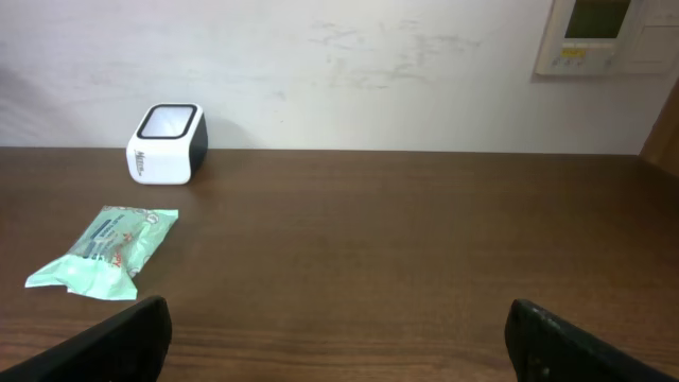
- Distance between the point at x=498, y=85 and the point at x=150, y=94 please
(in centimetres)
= 59.3
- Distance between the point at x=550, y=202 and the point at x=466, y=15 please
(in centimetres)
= 30.8
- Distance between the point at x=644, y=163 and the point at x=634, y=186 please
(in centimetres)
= 12.4
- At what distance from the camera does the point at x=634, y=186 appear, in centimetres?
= 53.6
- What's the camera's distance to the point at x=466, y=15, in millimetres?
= 528
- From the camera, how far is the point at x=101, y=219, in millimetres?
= 340
